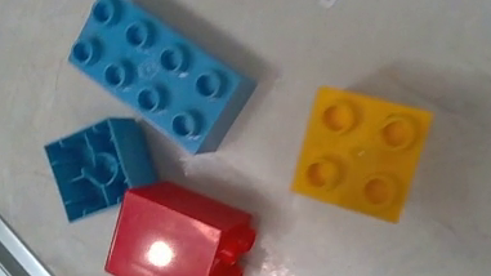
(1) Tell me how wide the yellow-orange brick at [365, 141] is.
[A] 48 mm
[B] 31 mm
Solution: B
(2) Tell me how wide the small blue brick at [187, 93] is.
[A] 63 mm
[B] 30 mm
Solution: B
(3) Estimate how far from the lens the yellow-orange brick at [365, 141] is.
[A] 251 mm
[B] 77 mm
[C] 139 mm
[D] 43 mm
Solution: C
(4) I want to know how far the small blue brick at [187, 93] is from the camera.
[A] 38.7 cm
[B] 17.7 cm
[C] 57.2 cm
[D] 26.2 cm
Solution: B
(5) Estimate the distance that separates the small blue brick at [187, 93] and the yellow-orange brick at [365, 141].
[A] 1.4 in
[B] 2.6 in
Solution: B
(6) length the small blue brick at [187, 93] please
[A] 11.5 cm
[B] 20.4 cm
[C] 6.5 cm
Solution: C
